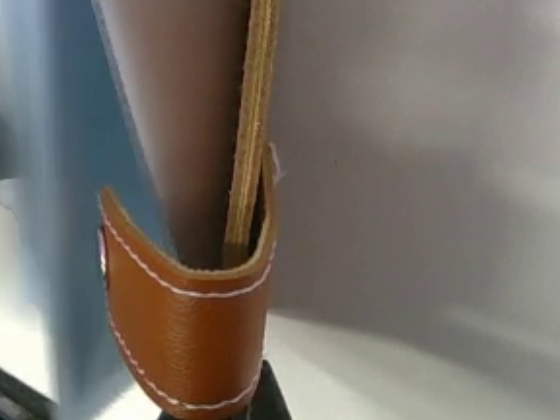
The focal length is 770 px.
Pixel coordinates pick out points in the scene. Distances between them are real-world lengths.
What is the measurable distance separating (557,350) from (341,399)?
0.054 metres

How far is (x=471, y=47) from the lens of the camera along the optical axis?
5.50 inches

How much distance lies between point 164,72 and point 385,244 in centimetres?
6.2

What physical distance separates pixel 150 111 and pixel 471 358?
83mm

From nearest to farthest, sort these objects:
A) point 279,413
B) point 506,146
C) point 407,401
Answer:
1. point 279,413
2. point 506,146
3. point 407,401

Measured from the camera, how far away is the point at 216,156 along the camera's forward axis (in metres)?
0.135

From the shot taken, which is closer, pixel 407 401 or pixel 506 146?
pixel 506 146

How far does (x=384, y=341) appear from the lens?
16.8 cm

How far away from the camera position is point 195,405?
101mm

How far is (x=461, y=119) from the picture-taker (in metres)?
0.144

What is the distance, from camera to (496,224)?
0.146m

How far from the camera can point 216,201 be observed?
0.135 m

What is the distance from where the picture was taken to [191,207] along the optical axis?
130 millimetres

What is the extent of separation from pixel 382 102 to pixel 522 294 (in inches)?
1.82

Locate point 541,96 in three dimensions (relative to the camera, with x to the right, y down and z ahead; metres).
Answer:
(0.045, -0.020, 0.135)

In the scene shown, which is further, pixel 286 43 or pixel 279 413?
pixel 286 43

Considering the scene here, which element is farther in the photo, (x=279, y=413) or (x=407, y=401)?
(x=407, y=401)

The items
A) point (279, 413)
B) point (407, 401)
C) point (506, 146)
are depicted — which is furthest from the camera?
point (407, 401)

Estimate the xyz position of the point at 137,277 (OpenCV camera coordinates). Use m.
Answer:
(-0.019, 0.009, 0.099)

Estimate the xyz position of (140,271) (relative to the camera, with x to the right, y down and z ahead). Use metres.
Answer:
(-0.018, 0.008, 0.098)

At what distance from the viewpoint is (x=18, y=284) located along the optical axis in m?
0.238

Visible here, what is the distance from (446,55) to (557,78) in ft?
0.067

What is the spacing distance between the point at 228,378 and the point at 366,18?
8.0cm
